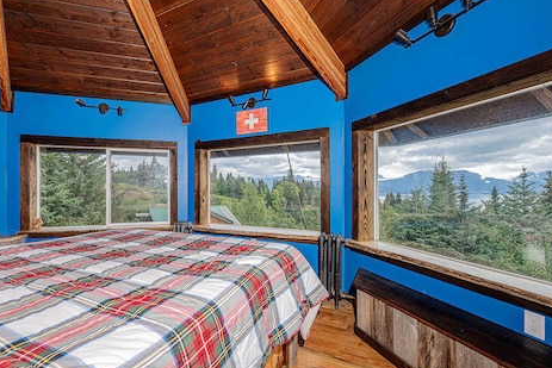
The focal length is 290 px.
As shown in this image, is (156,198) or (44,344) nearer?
(44,344)

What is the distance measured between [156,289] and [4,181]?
360 cm

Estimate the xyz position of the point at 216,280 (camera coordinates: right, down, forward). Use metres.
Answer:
(-0.29, 0.45, 1.29)

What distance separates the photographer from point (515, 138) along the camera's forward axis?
2005 mm

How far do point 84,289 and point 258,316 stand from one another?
2.57ft

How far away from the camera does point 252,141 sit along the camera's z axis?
371 cm

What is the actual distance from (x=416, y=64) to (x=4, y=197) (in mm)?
4688

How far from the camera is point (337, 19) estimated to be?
2648mm

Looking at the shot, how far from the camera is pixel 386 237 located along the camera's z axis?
293 centimetres

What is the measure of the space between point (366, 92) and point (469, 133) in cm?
101

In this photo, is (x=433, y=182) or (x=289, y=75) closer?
(x=433, y=182)

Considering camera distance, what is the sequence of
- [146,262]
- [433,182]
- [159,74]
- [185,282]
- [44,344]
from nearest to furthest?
[44,344]
[185,282]
[146,262]
[433,182]
[159,74]

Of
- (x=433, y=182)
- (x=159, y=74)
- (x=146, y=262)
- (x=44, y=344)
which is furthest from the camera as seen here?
(x=159, y=74)

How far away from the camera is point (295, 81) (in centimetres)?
350

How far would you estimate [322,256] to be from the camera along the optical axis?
3.18m

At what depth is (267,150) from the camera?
3805 mm

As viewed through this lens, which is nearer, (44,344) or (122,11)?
(44,344)

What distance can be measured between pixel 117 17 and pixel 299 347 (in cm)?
369

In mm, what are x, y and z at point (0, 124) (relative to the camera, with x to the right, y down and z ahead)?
(-3443, -744, 3142)

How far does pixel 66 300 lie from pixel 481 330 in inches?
82.8

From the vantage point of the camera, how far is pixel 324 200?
3386 millimetres

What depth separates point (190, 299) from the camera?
106cm

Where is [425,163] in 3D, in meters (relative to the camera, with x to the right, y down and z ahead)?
(1.22, -0.16, 2.60)
